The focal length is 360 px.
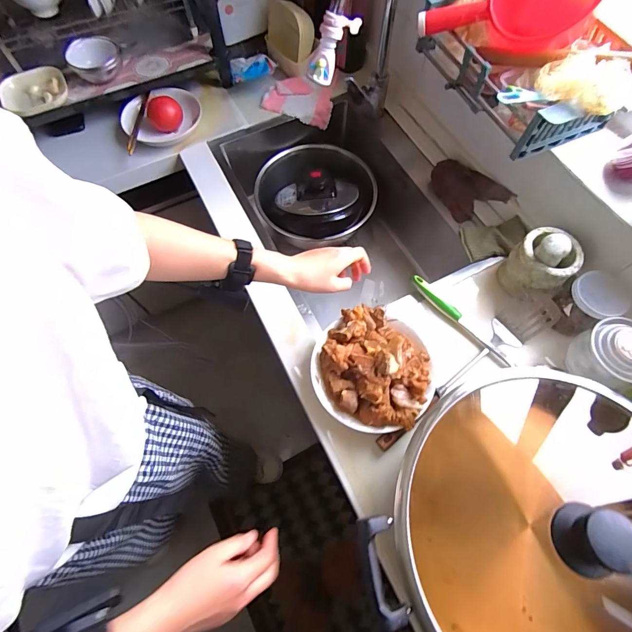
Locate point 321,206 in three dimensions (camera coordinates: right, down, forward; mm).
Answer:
(14, -279, 901)

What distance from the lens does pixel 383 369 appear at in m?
0.53

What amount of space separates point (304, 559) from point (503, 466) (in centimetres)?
101.8

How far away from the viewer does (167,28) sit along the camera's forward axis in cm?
89.5

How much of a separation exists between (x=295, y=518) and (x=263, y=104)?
1.32 m

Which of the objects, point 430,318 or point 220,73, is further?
point 220,73

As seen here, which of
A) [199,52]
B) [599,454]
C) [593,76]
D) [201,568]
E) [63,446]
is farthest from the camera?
[199,52]

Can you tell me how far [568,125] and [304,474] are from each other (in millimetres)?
1273

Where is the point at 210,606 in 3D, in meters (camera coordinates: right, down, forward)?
(-0.109, 0.298, 0.364)

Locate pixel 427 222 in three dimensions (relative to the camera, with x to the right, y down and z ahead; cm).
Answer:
(28.9, -24.2, 92.3)

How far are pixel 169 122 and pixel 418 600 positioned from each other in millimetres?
1005

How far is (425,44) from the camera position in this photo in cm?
70.3

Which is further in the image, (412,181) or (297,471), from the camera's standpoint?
(297,471)

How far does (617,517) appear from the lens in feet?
1.17

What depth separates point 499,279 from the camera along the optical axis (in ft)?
2.36

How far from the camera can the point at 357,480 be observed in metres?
0.57

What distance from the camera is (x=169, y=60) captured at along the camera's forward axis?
85.5cm

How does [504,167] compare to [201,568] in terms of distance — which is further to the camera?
[504,167]

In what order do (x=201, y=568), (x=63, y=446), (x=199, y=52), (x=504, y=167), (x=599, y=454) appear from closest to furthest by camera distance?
(x=63, y=446), (x=201, y=568), (x=599, y=454), (x=504, y=167), (x=199, y=52)

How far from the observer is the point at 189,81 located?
882 mm

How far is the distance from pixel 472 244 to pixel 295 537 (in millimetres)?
1139

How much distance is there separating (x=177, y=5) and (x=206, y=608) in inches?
45.19

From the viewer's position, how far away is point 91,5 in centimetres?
78.8
